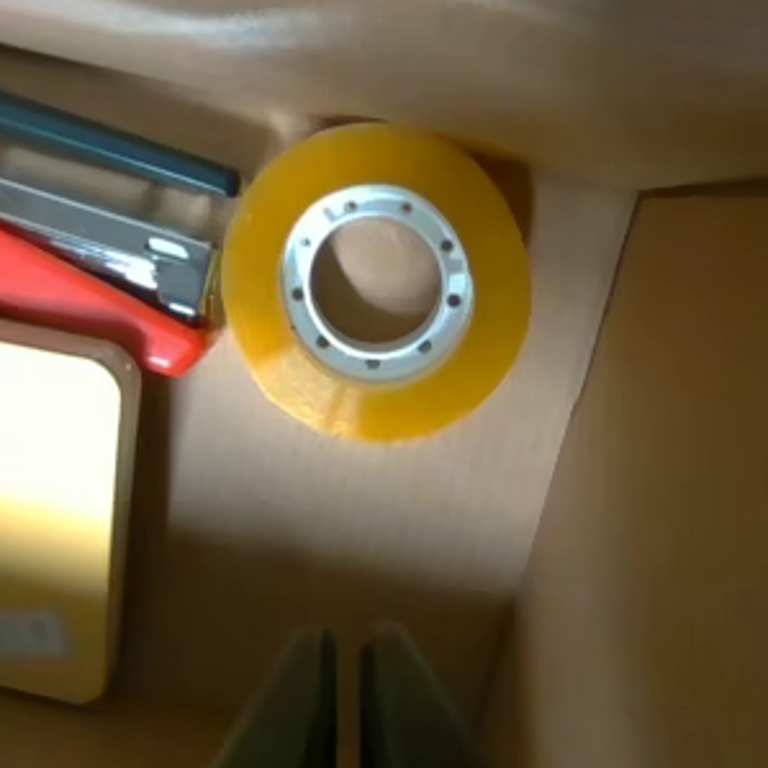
What's the camera depth reading for the yellow tape roll located at column 378, row 391? Answer: 15.3 cm
In the real world, how wide is the yellow tape roll located at column 378, row 391? Answer: 5.3 cm
